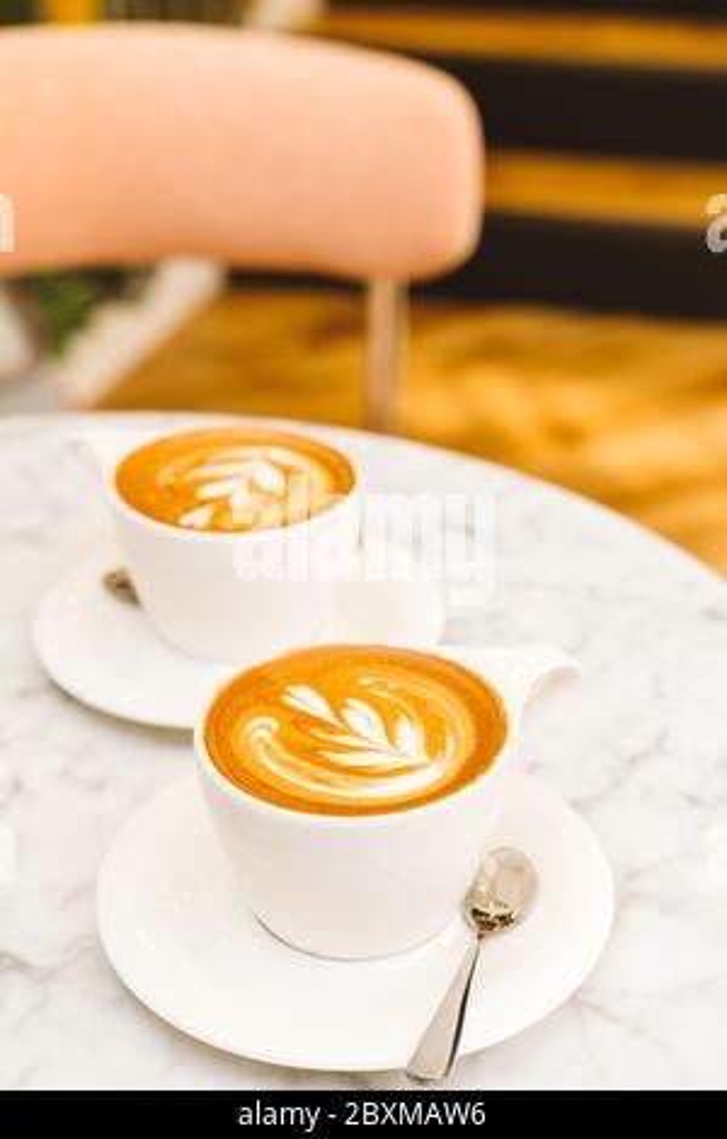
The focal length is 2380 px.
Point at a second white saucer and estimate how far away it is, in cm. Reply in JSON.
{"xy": [330, 997], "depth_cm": 71.7}
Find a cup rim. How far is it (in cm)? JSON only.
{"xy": [355, 817], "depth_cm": 69.3}
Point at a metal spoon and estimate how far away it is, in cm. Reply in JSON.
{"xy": [485, 917], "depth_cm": 74.3}
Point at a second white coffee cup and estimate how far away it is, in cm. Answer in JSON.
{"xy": [226, 570], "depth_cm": 84.8}
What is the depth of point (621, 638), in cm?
92.2
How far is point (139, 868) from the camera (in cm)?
76.6
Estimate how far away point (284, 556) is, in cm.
85.0
